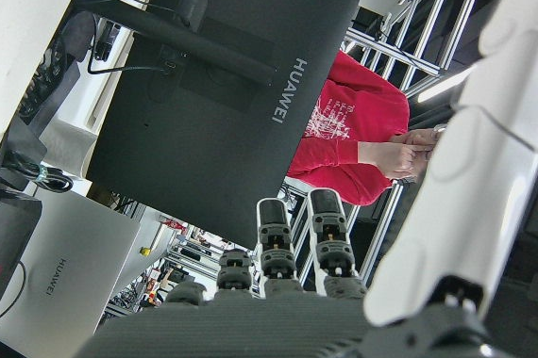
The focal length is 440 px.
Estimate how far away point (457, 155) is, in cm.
7.9
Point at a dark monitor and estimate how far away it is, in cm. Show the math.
Pixel: (199, 139)
Opposite edges: (141, 24), (316, 98)
Size in the image = sqrt((316 - 141)**2 + (98 - 24)**2) = 190 px
Actual size ~ 28.1 cm
Depth = focal length * actual size / size in the image = 440 * 28.1 / 190 = 65.1 cm
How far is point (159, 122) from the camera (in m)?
0.705
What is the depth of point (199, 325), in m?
0.092
